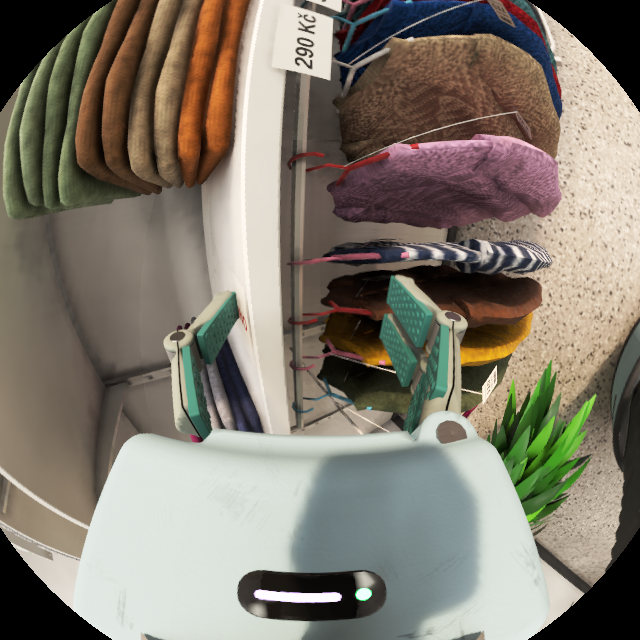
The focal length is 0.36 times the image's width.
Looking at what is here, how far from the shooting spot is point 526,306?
0.609ft

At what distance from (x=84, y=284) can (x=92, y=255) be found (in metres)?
0.057

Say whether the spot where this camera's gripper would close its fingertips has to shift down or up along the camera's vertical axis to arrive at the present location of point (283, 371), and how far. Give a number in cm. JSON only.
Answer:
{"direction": "down", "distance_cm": 3.6}

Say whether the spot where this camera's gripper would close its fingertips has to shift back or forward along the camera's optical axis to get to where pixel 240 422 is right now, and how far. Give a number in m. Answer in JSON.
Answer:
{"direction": "forward", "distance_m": 0.045}

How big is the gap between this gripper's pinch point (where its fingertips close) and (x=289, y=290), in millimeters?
384

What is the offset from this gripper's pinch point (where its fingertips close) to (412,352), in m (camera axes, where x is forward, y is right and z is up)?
(-0.022, 0.051, -0.020)

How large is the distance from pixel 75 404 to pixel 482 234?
46.42 inches

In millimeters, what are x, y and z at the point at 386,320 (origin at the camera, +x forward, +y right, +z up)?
(139, 41, 0)

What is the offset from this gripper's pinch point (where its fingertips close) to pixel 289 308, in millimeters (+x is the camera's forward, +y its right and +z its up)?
(396, -65, 23)

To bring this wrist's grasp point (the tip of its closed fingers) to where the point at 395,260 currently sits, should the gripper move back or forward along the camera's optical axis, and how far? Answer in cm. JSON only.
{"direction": "forward", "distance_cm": 6.1}

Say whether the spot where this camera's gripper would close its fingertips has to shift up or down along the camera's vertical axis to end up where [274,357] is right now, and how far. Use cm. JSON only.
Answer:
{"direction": "down", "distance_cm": 2.6}

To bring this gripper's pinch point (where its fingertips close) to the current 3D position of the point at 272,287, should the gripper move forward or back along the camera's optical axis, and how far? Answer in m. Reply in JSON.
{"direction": "back", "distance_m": 0.019}

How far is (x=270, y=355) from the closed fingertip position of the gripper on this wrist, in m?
0.034

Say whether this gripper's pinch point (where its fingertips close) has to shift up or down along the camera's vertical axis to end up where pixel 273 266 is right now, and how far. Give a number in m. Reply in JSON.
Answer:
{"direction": "up", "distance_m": 0.022}

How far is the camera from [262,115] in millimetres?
68

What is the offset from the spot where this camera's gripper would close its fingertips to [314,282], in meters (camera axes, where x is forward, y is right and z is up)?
(0.399, -0.008, 0.084)

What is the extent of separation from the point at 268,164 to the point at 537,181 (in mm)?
283

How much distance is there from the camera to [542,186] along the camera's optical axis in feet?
0.485

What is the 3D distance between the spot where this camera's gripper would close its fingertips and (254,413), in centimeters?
11.7

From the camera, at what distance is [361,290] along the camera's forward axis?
31.1 centimetres
